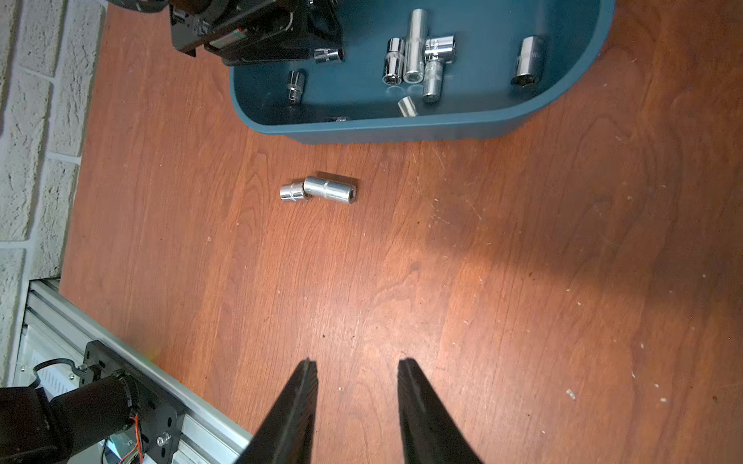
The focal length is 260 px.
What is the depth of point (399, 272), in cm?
22.1
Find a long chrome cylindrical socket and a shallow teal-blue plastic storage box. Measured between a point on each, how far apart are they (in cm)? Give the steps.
Long chrome cylindrical socket: at (396, 45), depth ≈ 21.4 cm
Shallow teal-blue plastic storage box: at (377, 21), depth ≈ 23.4 cm
Gap across the image ≈ 3.6 cm
Depth gap = 23.4 − 21.4 = 2.0 cm
Total distance = √(gap across the image² + depth gap²) = √(3.6² + 2.0²) = 4.1 cm
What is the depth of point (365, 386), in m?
0.228
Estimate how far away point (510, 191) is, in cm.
19.3
